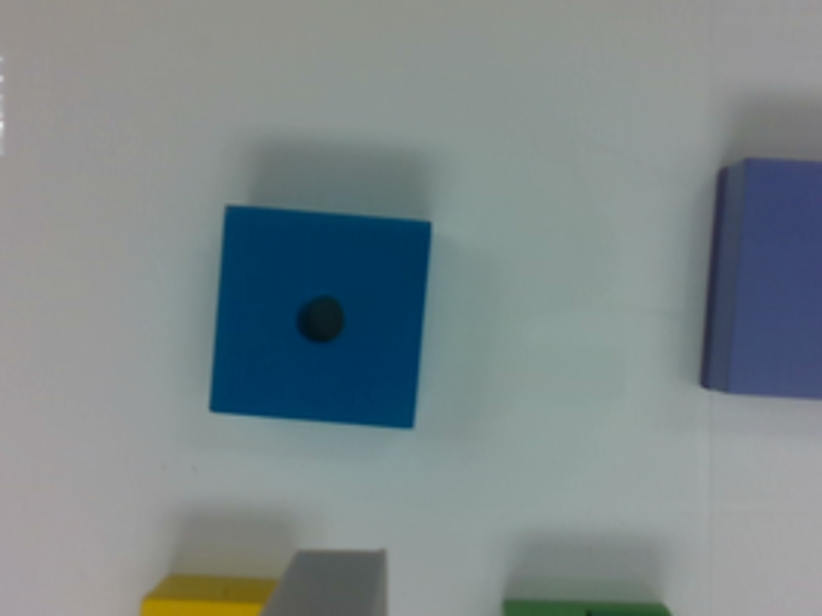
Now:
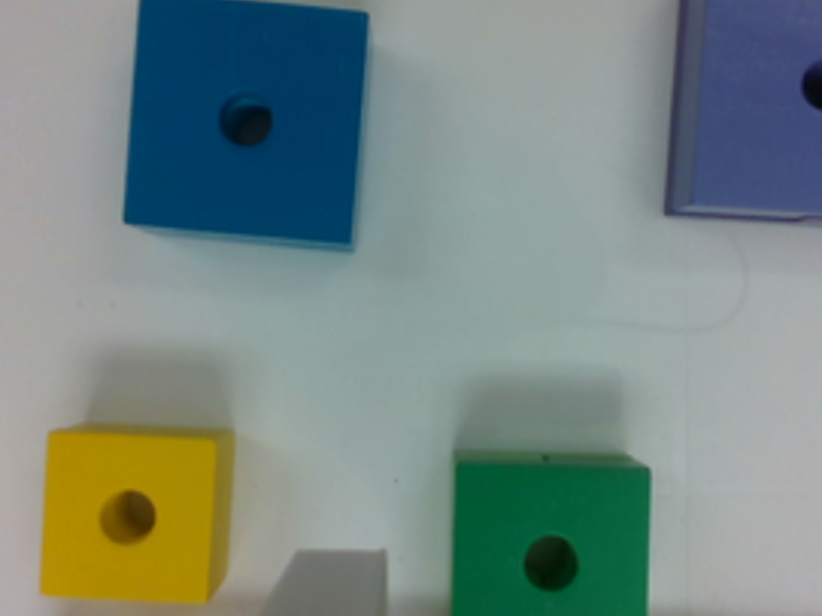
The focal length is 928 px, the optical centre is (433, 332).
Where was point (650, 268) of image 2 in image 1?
[686, 434]
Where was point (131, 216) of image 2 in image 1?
[218, 406]
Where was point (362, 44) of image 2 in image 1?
[426, 250]
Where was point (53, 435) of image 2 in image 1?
[145, 601]
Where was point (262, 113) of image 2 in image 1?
[332, 301]
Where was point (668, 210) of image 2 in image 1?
[703, 384]
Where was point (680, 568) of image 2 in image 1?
out of view
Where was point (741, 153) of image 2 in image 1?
[772, 347]
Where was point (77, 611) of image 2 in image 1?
out of view
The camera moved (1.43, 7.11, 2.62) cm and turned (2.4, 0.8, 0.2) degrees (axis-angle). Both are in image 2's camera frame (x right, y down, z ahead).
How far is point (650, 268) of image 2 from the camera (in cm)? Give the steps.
In image 1: (686, 434)
Lens distortion: small
With the camera's turn undone = (686, 434) rotated by (-2.4, -0.8, -0.2) degrees = (674, 472)
Parallax in y = 472 − 268 = 204 px
Pixels from centre = 472 − 332 = 140 px
Depth = (focal length × move down − pixels from centre × move ahead) ÷ parallax = (928 × 7.11 − 140 × 2.62) ÷ 204 = (6598.08 − 366.8) ÷ 204 = 6231.28 ÷ 204 = 30.5 cm
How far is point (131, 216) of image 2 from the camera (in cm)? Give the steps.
In image 1: (218, 406)
Lens distortion: small
With the camera's turn undone = (218, 406) rotated by (-2.4, -0.8, -0.2) degrees = (204, 446)
Parallax in y = 446 − 216 = 230 px
Pixels from centre = 446 − 332 = 114 px
Depth = (focal length × move down − pixels from centre × move ahead) ÷ parallax = (928 × 7.11 − 114 × 2.62) ÷ 230 = (6598.08 − 298.68) ÷ 230 = 6299.4 ÷ 230 = 27.4 cm
